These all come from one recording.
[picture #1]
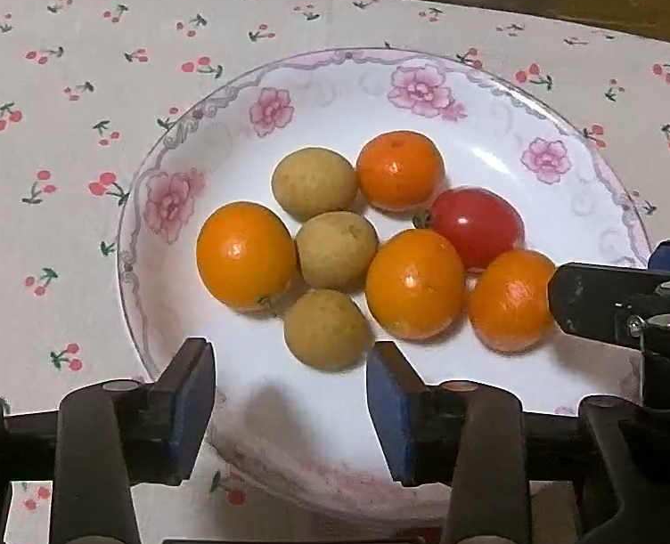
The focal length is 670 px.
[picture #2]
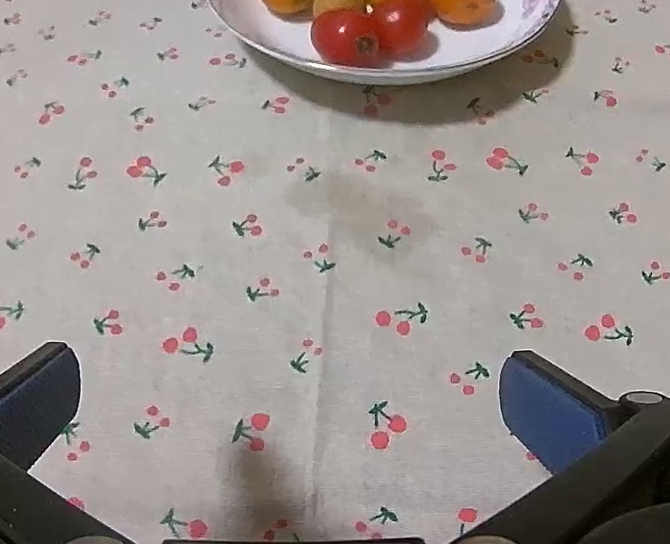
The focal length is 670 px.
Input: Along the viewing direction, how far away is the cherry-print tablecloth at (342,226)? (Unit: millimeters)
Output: 276 millimetres.
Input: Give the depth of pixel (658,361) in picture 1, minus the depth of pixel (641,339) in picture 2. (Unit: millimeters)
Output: -139 millimetres.
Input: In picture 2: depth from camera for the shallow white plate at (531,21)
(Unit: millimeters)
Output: 296 millimetres.
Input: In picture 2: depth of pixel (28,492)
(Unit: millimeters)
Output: 72 millimetres.
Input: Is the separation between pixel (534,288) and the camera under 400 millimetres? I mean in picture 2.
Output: Yes.
